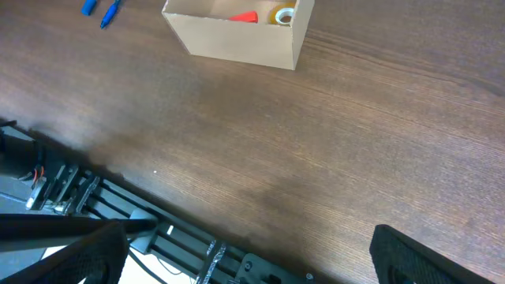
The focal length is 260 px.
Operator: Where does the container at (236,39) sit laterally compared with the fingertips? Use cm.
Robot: 2.2 cm to the left
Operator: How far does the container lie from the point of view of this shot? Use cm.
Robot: 36.9 cm
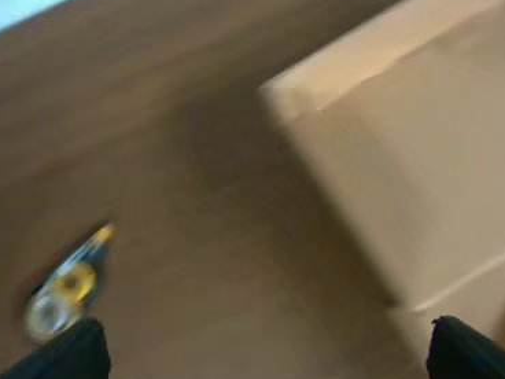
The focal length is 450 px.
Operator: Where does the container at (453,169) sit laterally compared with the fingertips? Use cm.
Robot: 9.7 cm to the right
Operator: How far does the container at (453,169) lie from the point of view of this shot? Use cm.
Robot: 24.0 cm
